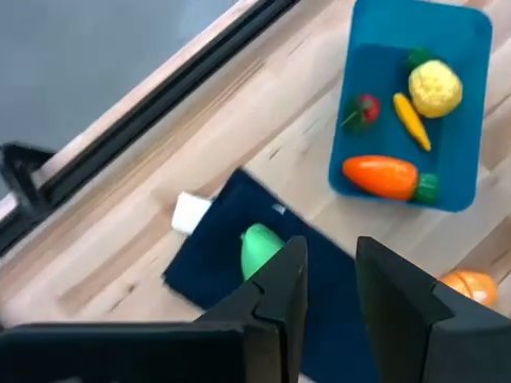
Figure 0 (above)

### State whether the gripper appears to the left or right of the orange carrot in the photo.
left

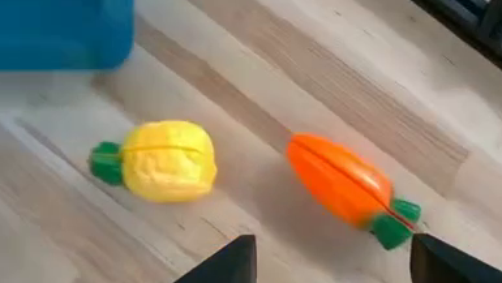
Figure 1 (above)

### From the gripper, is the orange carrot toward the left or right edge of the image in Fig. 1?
right

